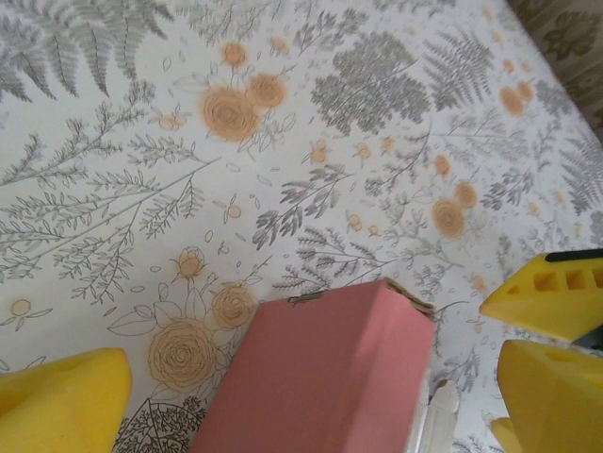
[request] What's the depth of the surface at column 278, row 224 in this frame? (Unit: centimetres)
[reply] 27.2
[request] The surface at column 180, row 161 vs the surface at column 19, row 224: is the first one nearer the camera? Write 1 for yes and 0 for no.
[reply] 0
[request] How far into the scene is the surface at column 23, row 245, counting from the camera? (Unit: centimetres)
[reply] 20.1
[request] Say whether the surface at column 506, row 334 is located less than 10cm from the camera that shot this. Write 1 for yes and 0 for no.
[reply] 0
